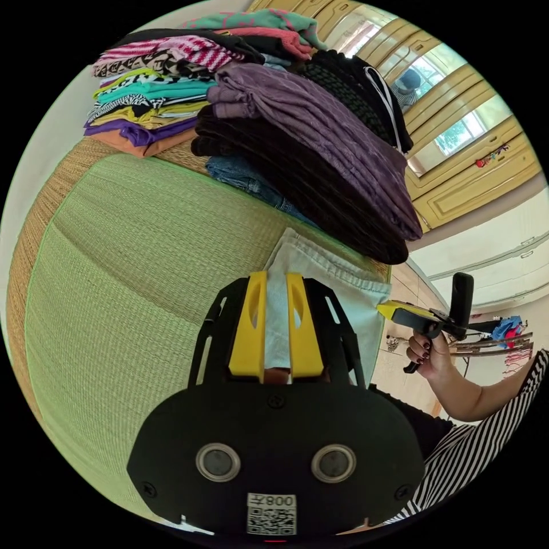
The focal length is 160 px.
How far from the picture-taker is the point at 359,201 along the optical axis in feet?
0.80

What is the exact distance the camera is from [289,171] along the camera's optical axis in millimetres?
222

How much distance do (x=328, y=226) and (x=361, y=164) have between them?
0.13 metres

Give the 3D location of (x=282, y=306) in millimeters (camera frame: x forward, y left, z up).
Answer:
(270, -8, -43)

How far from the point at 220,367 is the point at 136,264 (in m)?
0.27

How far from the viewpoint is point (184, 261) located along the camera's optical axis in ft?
0.80

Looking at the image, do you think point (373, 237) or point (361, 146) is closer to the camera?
point (361, 146)

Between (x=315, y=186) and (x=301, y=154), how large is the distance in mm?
58

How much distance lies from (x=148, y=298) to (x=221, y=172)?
262mm

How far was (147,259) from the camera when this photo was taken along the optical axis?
222mm

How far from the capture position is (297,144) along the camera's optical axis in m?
0.19

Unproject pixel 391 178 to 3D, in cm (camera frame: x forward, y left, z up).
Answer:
(22.3, -21.7, 19.6)

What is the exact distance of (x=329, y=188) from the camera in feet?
0.76

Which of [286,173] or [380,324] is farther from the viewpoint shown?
[380,324]

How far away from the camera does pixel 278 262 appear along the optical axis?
28.5 centimetres

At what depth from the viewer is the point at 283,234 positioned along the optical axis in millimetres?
305

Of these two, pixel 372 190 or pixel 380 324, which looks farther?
pixel 380 324

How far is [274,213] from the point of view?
31.5 cm

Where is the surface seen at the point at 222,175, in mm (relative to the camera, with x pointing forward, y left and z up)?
(265, 109, 207)

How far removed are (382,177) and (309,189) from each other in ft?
0.49

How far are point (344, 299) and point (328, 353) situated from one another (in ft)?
0.86
